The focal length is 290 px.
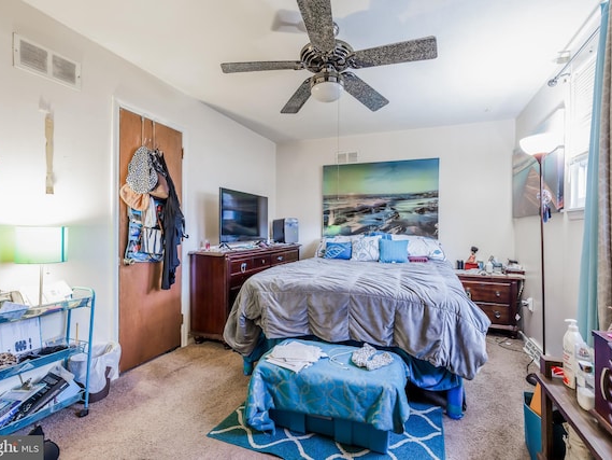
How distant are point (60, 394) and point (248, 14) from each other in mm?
2592

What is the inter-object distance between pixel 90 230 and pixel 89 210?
0.14 metres

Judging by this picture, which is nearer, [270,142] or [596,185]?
[596,185]

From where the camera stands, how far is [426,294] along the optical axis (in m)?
1.82

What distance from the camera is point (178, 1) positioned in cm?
175

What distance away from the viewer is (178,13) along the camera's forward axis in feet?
6.08

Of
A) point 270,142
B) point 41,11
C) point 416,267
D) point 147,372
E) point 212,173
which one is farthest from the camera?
point 270,142

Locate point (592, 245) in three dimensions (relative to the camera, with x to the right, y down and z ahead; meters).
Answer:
(1.46, 0.08, 1.45)

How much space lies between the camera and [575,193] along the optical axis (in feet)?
6.85

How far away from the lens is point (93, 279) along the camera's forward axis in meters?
2.25

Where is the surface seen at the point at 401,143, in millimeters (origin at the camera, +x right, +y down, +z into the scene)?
(1367, -1219, 4119)

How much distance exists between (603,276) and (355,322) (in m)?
1.28

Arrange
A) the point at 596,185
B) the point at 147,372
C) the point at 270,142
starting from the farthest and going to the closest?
the point at 270,142 > the point at 147,372 > the point at 596,185

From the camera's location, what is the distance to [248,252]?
3.21 metres

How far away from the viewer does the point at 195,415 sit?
1.87 metres

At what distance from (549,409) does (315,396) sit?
1.06m

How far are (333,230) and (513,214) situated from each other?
7.61 ft

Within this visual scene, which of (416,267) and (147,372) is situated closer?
(147,372)

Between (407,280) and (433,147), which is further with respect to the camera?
(433,147)

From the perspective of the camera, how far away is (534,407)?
1.48 metres

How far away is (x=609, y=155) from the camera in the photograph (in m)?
1.34

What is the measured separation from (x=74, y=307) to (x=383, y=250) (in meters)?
2.87

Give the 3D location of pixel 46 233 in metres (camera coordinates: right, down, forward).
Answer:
(-1.50, 0.02, 1.73)
